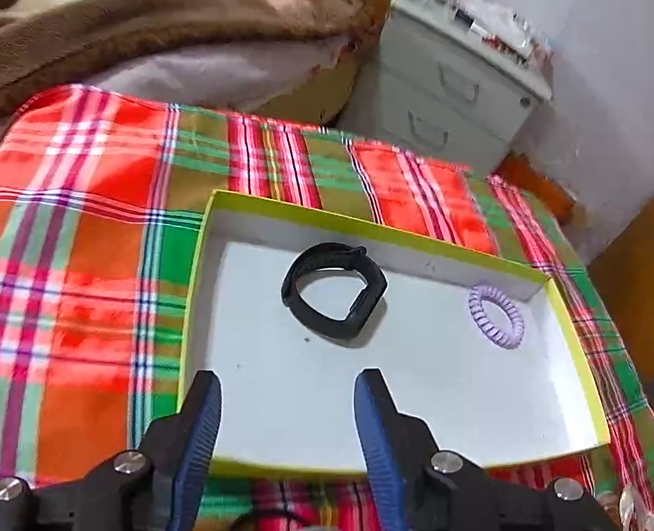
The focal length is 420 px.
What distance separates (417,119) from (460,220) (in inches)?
24.58

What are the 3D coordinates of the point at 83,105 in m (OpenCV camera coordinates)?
(-0.184, -0.126, 0.268)

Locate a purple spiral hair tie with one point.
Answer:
(496, 316)

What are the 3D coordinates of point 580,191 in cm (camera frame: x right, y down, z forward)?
(88.3, -25.6, 125.6)

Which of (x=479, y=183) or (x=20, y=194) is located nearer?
(x=20, y=194)

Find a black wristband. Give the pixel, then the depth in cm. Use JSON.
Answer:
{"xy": [333, 292], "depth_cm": 25.7}

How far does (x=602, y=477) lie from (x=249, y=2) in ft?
2.380

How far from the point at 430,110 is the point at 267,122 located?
0.653 meters

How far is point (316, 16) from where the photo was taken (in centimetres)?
66.7

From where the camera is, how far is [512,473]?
0.734ft

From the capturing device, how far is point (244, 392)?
7.60 inches

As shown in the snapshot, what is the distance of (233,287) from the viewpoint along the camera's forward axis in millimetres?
230

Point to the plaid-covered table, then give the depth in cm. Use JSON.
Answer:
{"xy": [39, 282], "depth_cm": 17.9}

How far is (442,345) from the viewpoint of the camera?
0.871 feet

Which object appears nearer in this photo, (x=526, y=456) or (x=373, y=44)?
(x=526, y=456)

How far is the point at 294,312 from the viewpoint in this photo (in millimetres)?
231

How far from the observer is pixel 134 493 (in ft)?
0.210

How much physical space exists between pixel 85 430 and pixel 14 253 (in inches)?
4.15

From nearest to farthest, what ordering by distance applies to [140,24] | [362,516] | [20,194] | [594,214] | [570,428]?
[362,516] → [20,194] → [570,428] → [140,24] → [594,214]

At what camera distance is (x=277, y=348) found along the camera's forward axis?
216 mm
